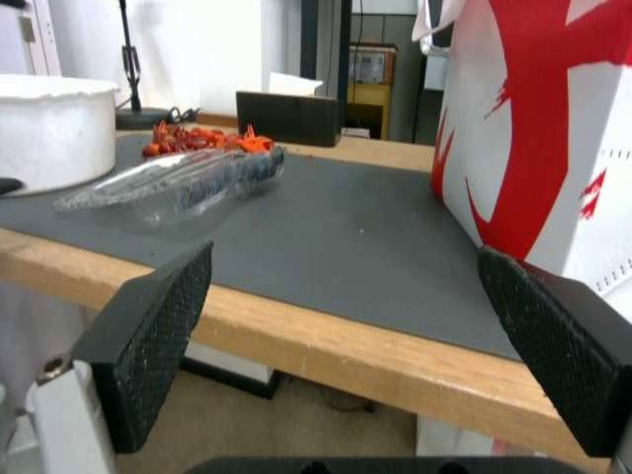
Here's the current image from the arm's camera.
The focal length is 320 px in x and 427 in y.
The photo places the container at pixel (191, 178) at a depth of 37.5 cm.
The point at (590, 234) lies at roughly 19.5 cm from the camera.
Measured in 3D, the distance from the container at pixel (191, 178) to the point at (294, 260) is 16.1 cm.
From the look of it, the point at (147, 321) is 8.3 cm from the camera.
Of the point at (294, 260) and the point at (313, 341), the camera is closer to the point at (313, 341).
